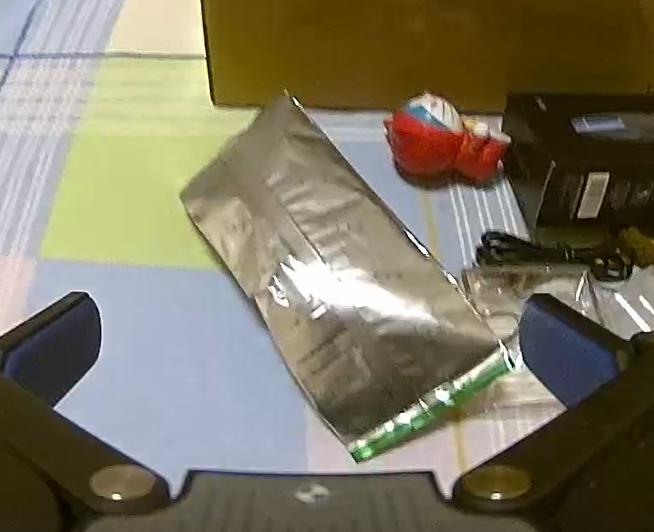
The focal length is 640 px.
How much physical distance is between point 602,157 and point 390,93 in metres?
0.140

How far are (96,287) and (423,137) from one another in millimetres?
193

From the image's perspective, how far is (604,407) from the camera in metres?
0.078

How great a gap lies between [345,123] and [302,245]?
129 mm

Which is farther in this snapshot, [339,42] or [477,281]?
[339,42]

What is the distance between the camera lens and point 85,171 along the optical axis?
361 millimetres

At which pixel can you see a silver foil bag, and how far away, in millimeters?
(329, 270), 288 millimeters

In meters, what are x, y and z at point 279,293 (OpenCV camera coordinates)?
(-0.021, 0.013, 0.288)

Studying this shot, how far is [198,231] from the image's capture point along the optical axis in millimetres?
345

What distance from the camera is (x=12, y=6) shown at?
0.438 metres

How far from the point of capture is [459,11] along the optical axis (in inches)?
12.94

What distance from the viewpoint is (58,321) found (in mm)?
119

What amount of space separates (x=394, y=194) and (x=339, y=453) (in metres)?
0.155

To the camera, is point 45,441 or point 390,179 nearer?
point 45,441

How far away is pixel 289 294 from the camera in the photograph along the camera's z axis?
28.6 cm

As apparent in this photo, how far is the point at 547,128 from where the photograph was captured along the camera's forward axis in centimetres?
33.2

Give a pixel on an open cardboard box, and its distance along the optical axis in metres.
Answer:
(458, 13), 0.330 metres

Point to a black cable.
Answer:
(543,253)

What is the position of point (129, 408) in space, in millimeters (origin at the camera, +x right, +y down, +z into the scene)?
(-92, 70, 288)

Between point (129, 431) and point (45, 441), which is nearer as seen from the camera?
point (45, 441)

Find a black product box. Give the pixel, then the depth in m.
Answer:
[621, 159], 0.313 m
